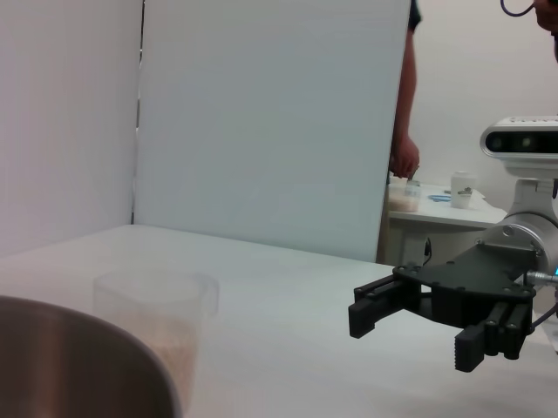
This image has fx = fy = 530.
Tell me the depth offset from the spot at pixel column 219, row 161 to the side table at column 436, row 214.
By about 79.2 centimeters.

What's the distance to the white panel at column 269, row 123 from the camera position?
Roughly 78.6 centimeters.

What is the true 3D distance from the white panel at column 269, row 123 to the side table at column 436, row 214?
Best guess: 97.4 centimeters.

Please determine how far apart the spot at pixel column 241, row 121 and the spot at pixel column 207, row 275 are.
They're about 27.7 centimeters apart.

